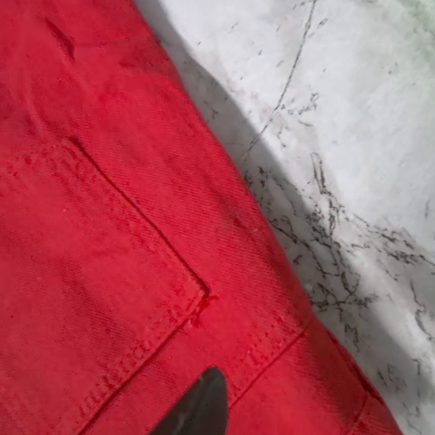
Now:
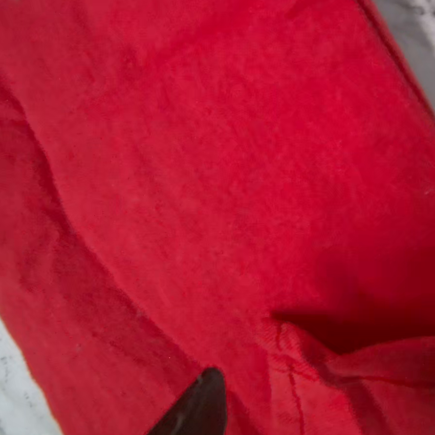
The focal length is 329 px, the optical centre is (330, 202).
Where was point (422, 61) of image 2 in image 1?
out of view
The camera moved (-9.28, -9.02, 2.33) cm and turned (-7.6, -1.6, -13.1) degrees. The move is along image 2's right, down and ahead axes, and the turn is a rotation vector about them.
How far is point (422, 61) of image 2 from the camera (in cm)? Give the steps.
Match in image 1: out of view, so can't triangulate
Depth by eye ≈ 14.4 cm
